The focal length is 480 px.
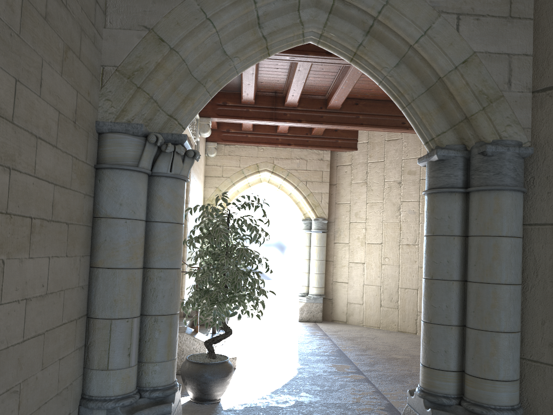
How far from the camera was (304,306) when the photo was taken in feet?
26.5

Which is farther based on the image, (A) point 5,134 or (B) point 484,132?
(B) point 484,132

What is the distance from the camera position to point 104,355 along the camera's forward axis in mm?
2180

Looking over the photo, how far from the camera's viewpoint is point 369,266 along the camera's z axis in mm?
7847

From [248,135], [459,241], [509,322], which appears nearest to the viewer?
[509,322]

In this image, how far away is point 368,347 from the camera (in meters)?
6.10

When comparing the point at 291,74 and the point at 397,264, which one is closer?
the point at 291,74

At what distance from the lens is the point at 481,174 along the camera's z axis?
2401 mm

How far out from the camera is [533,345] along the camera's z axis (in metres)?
2.39

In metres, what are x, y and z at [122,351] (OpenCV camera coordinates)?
(-0.71, 0.56, 2.22)

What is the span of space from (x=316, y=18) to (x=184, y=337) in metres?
3.00

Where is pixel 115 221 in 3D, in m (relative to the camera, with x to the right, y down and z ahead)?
(-0.74, -0.04, 2.21)

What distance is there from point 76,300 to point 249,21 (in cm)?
157

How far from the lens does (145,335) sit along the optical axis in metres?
2.36

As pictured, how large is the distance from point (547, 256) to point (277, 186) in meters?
6.15

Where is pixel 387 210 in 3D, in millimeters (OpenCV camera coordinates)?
(1784, -311, 7692)

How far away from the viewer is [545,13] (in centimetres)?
244

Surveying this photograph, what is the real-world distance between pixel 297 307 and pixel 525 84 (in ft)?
20.5

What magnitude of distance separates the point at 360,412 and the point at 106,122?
2.68 m

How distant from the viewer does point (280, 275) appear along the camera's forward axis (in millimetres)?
9954

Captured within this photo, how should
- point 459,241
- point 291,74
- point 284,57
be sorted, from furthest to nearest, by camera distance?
point 291,74
point 284,57
point 459,241

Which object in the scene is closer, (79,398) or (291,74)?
(79,398)

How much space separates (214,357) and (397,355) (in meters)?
2.77
